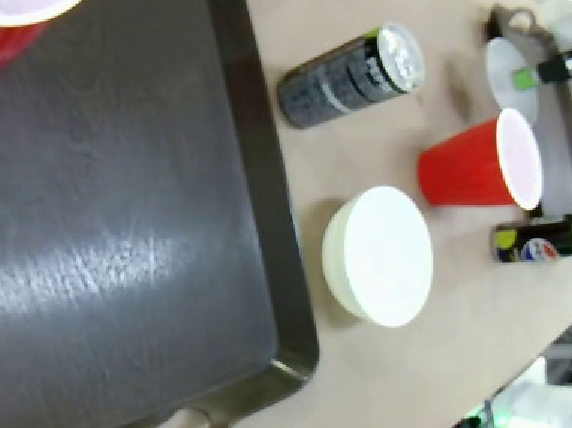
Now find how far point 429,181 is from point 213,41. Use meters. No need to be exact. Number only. 0.25
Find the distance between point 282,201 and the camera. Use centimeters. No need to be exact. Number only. 39
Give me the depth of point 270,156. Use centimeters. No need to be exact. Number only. 39
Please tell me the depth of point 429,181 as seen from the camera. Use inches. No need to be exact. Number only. 20
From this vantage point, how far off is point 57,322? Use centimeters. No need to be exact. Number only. 30
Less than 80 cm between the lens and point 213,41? Yes
